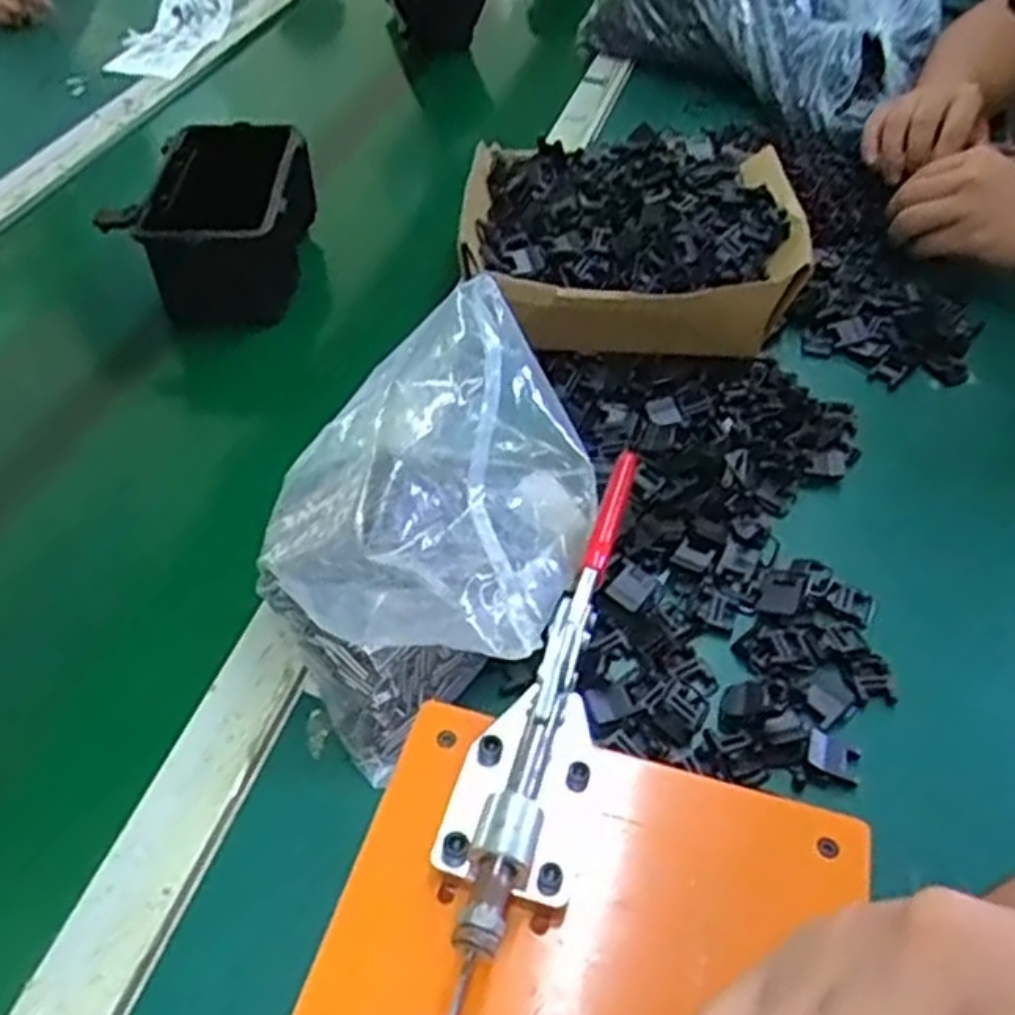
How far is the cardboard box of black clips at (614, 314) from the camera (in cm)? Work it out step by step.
Endpoints: (458, 248), (812, 252)
True size ≈ 25.2 cm
Apparent size = √((812 − 458)² + (252 − 248)²) = 354 px
Focal length ≈ 910 px
Distance = focal length × true size ÷ apparent size = 910 × 25.2 ÷ 354 = 64.8 cm
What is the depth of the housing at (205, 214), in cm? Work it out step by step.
Endpoints: (93, 221), (313, 221)
True size ≈ 17.1 cm
Apparent size = 313 − 93 = 220 px
Distance = focal length × true size ÷ apparent size = 910 × 17.1 ÷ 220 = 70.7 cm
